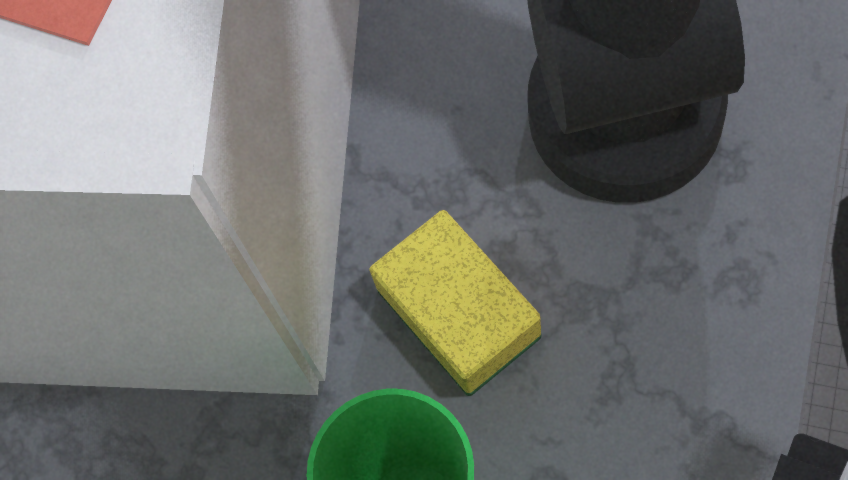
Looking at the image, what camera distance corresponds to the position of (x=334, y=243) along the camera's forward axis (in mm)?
855

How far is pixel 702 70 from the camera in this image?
0.75 m

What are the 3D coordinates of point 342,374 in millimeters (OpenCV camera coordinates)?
(-47, 77, 837)

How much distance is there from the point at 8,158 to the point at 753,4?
19.84 inches

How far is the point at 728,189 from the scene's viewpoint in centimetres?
85.5

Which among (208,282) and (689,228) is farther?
(689,228)

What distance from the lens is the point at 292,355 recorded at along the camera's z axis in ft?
2.49

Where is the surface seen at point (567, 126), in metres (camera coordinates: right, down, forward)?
(0.075, -0.060, 0.766)

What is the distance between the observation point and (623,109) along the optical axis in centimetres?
76.3

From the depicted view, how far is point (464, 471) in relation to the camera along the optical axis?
72.4 centimetres

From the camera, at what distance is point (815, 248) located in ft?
2.75

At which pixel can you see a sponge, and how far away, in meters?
[456,302], 0.803 meters

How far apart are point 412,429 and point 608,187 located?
0.19 meters

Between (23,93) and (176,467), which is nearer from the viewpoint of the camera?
(23,93)

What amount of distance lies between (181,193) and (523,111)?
0.37 m

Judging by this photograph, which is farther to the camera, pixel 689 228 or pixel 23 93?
pixel 689 228

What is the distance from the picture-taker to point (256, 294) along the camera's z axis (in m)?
0.67

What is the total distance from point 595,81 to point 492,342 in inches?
6.05
